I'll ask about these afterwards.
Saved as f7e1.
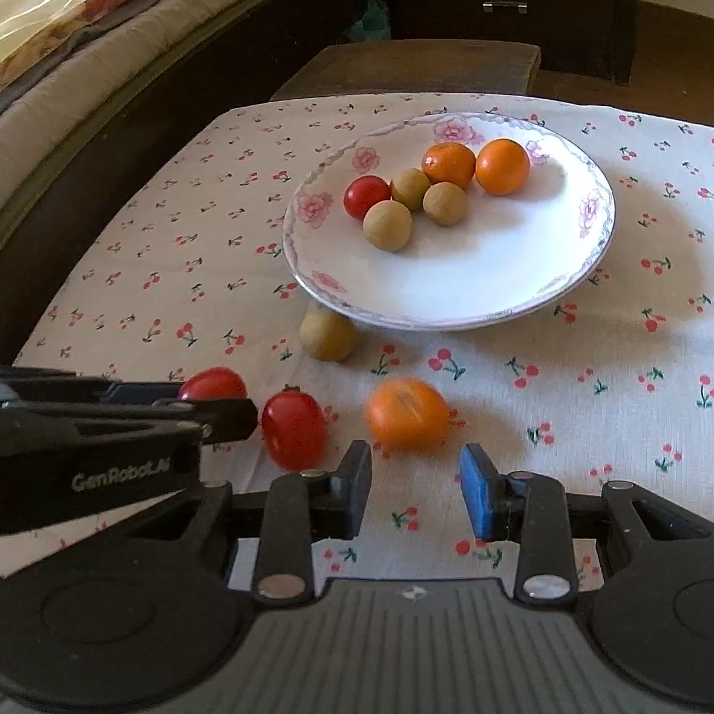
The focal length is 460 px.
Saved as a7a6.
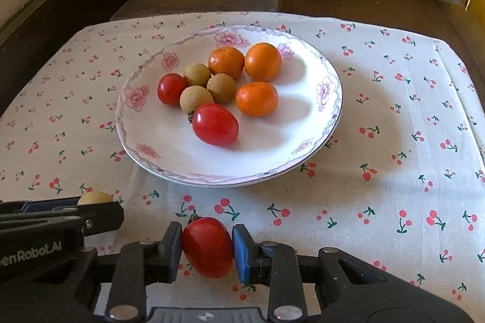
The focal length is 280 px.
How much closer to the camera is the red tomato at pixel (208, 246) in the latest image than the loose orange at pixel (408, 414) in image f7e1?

2.0 inches

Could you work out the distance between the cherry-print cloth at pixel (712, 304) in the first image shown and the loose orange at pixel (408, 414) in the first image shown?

6.9 inches

